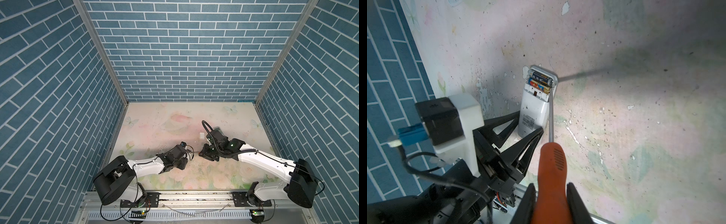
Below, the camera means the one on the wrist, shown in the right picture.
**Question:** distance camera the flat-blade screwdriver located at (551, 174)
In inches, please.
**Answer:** Roughly 3.2in.

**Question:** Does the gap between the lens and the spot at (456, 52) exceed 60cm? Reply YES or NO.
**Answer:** NO.

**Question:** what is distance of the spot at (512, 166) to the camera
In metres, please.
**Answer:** Roughly 0.165m.

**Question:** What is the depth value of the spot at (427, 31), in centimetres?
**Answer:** Roughly 36.9cm.

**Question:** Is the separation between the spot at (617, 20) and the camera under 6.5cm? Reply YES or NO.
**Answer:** NO.

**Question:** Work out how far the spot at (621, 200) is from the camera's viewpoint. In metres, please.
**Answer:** Roughly 0.191m.

